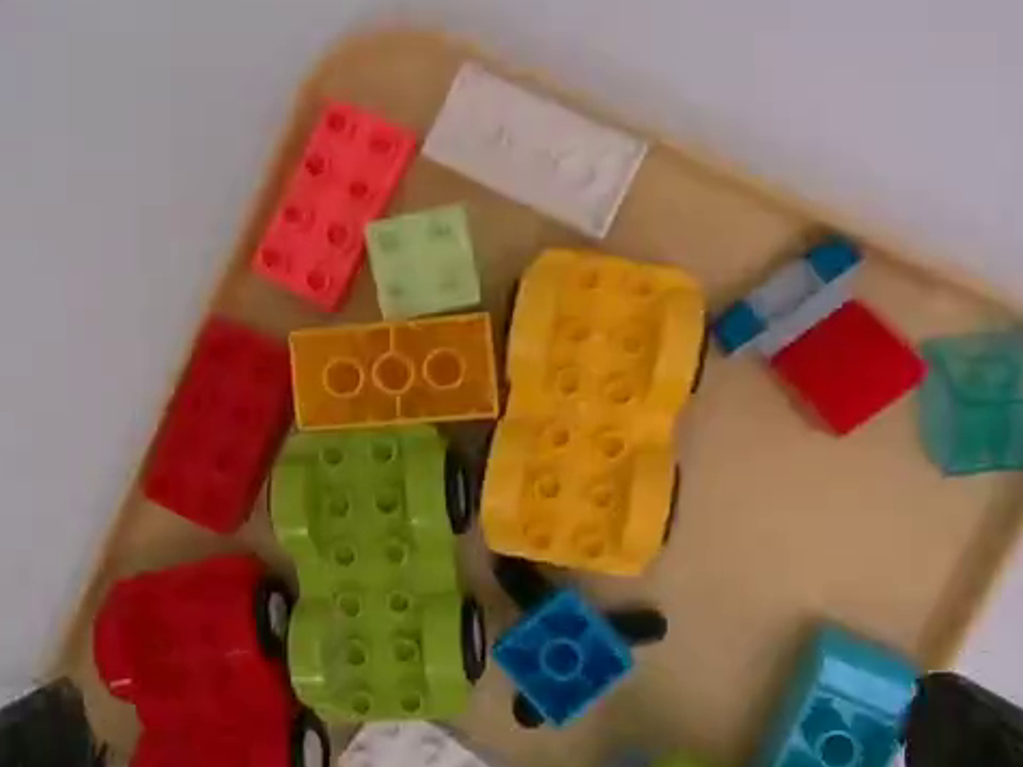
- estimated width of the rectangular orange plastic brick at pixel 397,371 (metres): 0.032
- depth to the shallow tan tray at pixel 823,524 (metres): 0.273
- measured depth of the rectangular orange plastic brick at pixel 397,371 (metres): 0.264
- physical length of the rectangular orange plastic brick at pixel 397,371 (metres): 0.065
